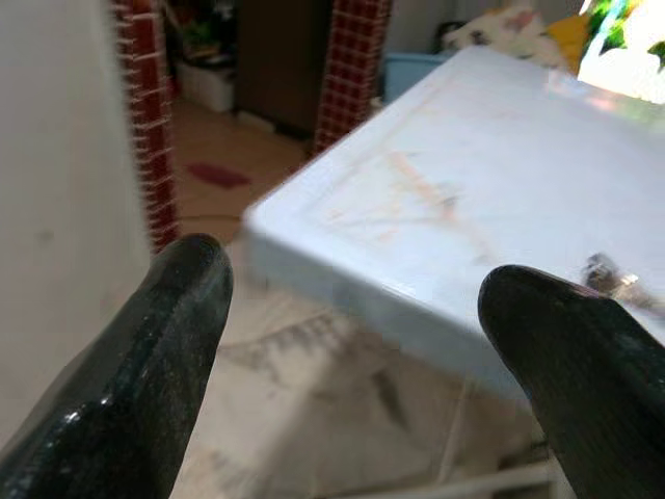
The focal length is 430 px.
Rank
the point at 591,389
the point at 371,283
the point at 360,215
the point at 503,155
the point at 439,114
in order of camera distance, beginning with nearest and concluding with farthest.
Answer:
the point at 591,389 < the point at 371,283 < the point at 360,215 < the point at 503,155 < the point at 439,114

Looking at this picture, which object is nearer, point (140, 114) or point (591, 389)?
point (591, 389)

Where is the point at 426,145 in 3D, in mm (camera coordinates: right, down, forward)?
(91, -102, 417)

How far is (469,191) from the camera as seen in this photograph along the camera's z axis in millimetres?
355

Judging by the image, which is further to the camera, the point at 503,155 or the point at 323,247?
the point at 503,155

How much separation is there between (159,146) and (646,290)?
25.41 inches

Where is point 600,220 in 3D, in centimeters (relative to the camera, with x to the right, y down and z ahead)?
(22.4, -2.3, 35.4)

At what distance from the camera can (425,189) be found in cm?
34.4

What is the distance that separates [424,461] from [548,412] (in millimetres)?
903

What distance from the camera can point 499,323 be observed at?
9.7cm

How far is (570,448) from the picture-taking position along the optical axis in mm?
73

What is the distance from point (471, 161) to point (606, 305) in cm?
35.5

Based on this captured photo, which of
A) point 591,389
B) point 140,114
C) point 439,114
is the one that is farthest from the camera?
point 140,114

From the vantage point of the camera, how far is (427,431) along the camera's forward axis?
918 millimetres

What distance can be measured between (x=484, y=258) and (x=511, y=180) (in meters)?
0.138

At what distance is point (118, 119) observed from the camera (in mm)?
600

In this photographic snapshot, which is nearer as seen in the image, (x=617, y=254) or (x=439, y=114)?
(x=617, y=254)

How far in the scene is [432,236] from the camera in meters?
0.294

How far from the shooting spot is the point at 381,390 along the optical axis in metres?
0.986

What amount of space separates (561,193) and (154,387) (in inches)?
15.89

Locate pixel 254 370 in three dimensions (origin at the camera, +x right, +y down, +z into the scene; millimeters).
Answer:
(-189, 285, 985)

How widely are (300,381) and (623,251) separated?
2.580ft

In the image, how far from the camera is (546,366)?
8.0cm
